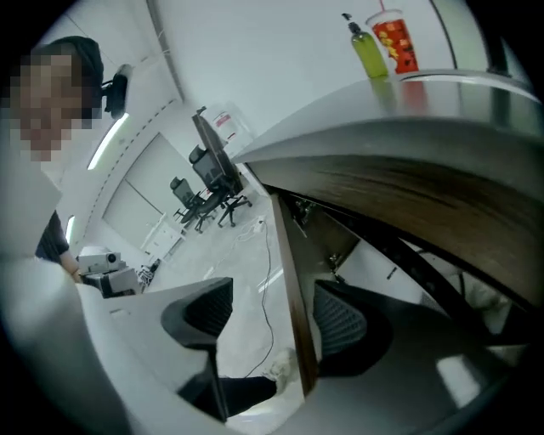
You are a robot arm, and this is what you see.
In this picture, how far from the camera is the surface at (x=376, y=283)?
15.4 inches

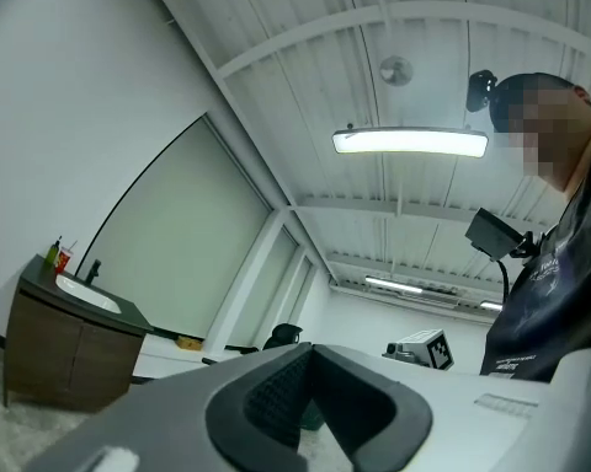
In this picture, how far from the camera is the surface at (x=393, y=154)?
63.5 inches

